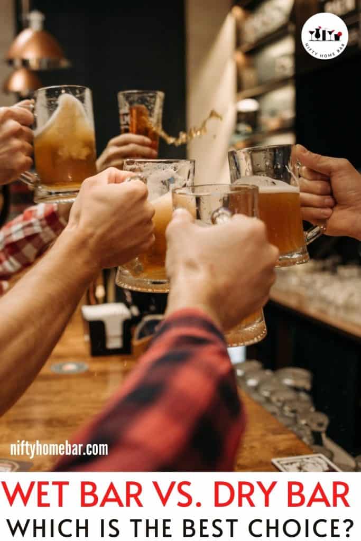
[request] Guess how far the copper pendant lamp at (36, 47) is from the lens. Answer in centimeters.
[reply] approximately 437.9cm
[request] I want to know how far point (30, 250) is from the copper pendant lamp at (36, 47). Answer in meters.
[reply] approximately 1.804m
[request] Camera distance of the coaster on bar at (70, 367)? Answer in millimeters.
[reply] approximately 2616mm
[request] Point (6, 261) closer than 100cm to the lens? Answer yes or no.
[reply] no
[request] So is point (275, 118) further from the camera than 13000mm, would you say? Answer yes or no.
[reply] no
